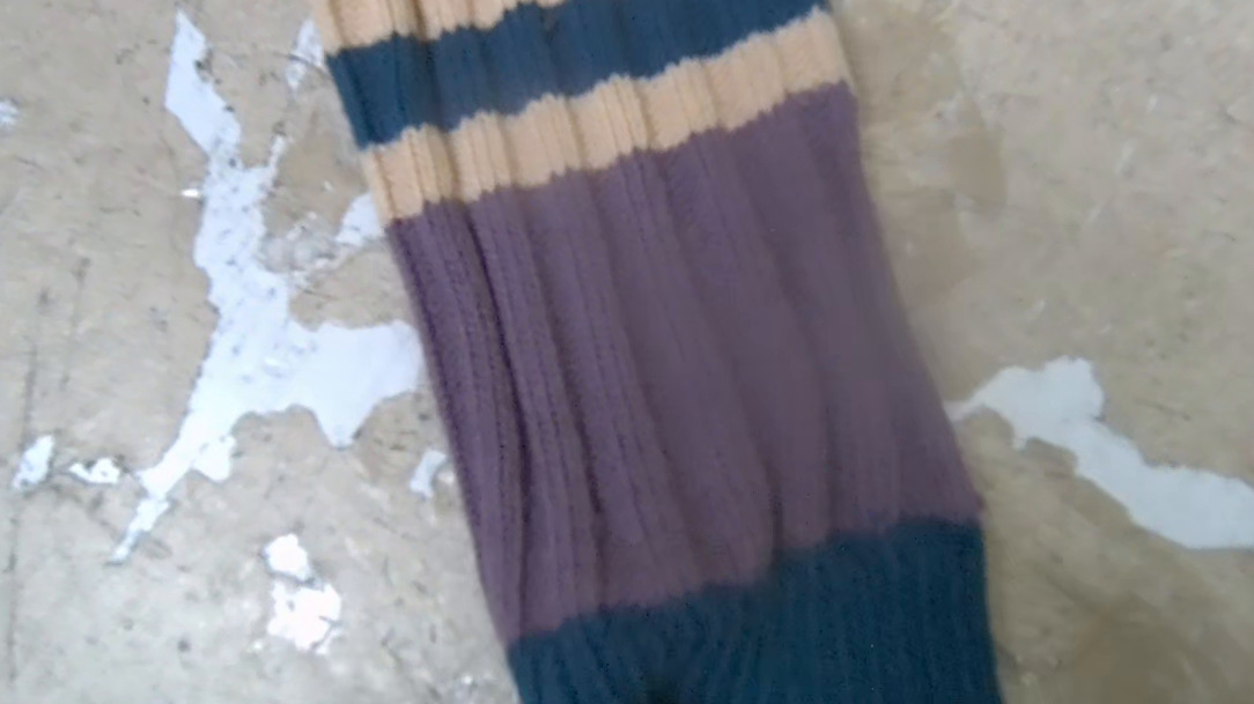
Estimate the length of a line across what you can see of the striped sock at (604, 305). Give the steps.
Real size: about 6.0 cm
Opposite edges: (427, 350), (878, 236)
Size in pixels = sqrt((878 - 427)^2 + (350 - 236)^2) = 465 px
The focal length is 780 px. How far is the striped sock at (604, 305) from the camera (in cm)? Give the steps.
Distance = focal length * real size / size in pixels = 780 * 6.0 / 465 = 10.1 cm
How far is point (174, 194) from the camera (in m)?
0.11
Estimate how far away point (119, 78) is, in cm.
11.2
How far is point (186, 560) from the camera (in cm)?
10.3
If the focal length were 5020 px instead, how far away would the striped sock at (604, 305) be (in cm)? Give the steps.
Distance = focal length * real size / size in pixels = 5020 * 6.0 / 465 = 64.8 cm
